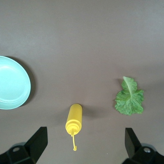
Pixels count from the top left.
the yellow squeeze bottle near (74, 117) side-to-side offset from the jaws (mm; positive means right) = -54
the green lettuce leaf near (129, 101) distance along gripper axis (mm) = 333
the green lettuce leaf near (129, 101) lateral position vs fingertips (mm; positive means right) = 141
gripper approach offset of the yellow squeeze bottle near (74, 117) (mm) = 234
